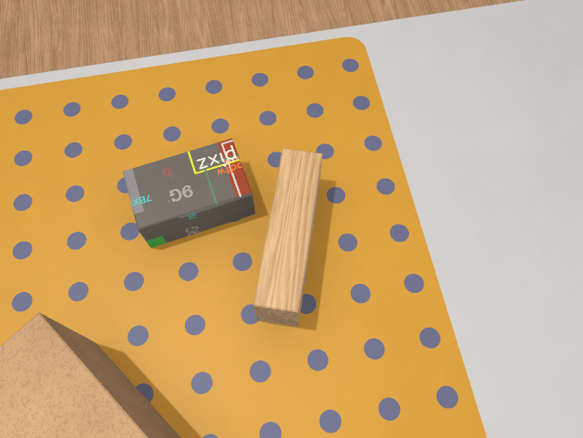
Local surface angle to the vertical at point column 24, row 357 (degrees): 90
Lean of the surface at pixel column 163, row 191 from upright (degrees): 90
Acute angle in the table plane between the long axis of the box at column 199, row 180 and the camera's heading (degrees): 71
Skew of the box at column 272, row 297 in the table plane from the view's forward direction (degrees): 9
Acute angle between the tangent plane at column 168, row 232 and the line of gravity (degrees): 0
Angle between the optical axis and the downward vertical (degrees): 23
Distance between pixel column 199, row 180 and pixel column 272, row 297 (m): 0.09
